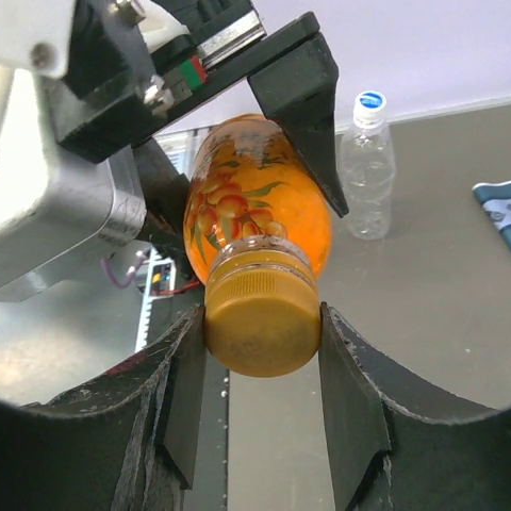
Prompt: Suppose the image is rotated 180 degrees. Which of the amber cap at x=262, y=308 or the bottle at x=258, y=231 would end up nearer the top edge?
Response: The amber cap.

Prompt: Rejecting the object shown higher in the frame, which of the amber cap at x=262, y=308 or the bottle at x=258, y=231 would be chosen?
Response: The amber cap.

